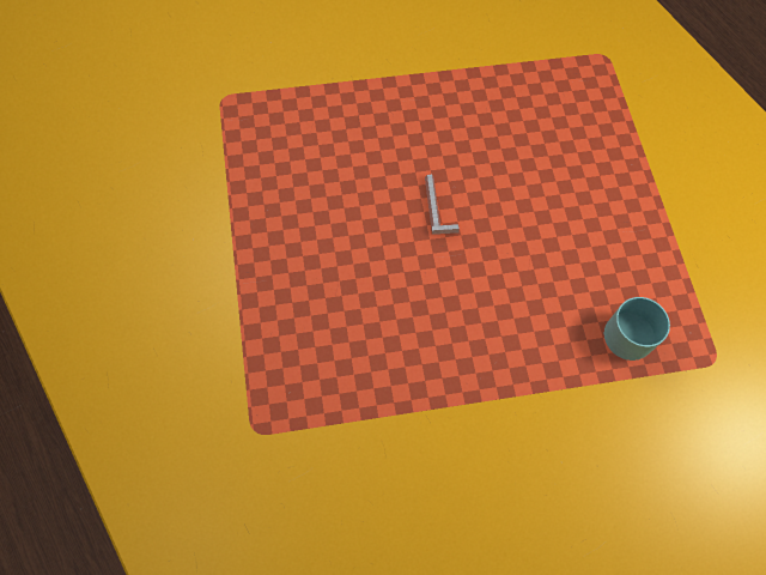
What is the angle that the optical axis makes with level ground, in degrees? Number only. 66
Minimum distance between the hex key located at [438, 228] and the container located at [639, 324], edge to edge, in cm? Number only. 14.8
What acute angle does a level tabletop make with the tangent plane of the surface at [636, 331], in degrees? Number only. 0
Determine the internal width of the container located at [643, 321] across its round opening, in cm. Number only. 4.0
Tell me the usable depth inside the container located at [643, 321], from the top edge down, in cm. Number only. 3.0
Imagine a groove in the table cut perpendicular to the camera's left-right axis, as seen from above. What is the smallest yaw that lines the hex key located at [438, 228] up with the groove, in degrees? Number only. 9
